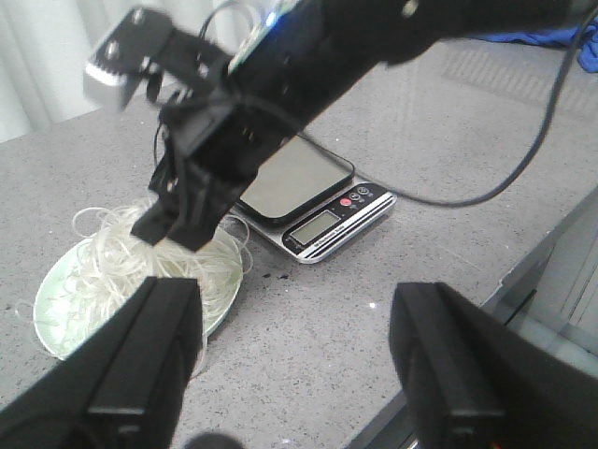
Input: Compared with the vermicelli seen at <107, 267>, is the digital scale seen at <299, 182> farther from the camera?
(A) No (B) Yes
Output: (B)
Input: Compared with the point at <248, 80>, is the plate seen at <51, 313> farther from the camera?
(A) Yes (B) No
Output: (A)
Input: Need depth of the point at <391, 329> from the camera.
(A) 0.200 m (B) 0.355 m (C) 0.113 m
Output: (C)
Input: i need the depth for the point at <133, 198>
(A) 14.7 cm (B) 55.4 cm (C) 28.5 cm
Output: (B)
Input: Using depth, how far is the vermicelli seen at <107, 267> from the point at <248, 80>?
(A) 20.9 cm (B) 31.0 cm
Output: (A)
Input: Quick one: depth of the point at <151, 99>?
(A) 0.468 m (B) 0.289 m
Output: (B)
